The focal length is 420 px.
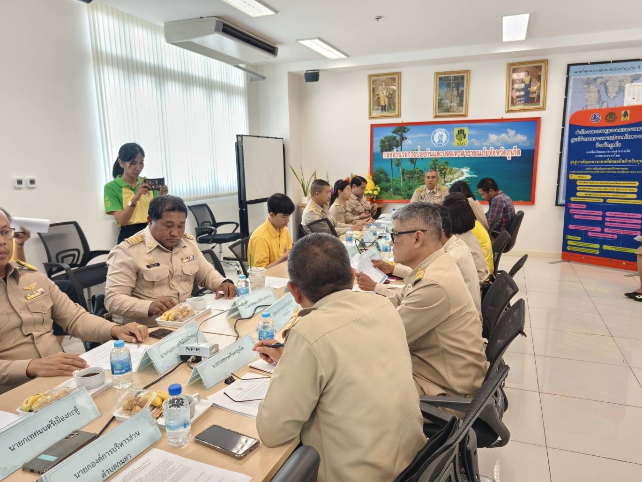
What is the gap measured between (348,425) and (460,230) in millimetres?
2333

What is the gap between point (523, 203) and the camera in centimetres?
691

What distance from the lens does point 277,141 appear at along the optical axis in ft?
25.1

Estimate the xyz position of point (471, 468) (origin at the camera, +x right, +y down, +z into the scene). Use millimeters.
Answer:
(506, 763, 1392)

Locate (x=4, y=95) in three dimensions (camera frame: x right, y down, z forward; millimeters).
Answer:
(-2859, -1311, 3829)

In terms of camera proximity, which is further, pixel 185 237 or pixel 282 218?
pixel 282 218

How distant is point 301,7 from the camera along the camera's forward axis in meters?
4.68

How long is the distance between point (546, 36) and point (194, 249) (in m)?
6.02

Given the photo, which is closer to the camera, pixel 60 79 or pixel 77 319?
pixel 77 319

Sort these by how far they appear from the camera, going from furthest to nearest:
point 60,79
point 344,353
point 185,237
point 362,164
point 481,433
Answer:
point 362,164 > point 60,79 > point 185,237 > point 481,433 > point 344,353

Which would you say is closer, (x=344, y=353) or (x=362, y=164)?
(x=344, y=353)

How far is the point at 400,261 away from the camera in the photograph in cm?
225

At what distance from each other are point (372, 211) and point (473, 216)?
13.7ft

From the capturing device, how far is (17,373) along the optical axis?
168 centimetres

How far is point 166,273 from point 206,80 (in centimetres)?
478

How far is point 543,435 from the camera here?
2.44 meters

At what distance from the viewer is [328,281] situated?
134 centimetres

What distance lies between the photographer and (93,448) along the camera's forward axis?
43.1 inches

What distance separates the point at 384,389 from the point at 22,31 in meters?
4.70

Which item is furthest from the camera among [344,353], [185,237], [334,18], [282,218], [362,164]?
[362,164]

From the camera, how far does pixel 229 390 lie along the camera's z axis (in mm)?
1521

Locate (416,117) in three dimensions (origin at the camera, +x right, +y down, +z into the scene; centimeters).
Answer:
(170, -219, 739)

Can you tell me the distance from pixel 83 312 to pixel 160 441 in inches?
46.6
